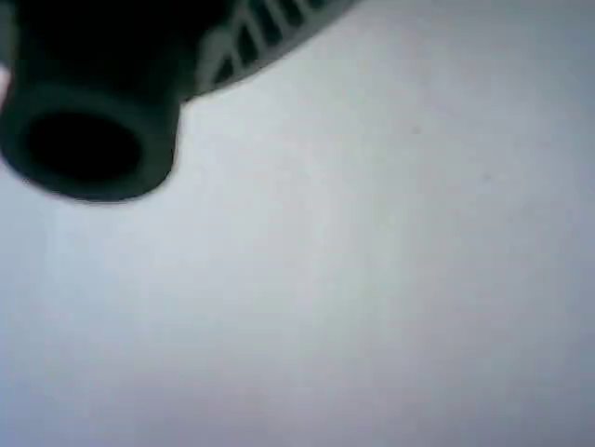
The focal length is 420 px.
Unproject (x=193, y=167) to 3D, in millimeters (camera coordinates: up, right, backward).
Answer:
(25, -49, -211)

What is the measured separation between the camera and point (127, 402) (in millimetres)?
246

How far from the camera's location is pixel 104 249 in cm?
22.3

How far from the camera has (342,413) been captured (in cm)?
24.3

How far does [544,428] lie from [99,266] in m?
0.266

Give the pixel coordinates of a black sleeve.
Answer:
(88,140)

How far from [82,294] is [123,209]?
5.5cm

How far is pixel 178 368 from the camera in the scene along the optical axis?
0.240 m

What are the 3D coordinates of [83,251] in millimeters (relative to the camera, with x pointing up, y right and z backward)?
(-18, -110, -224)

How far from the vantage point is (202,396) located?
0.244 meters

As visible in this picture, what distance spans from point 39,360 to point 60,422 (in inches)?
1.64

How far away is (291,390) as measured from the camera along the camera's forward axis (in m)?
0.241

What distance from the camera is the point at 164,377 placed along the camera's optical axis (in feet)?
0.793

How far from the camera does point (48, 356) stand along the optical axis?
0.240 metres

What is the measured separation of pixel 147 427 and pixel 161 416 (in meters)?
0.012
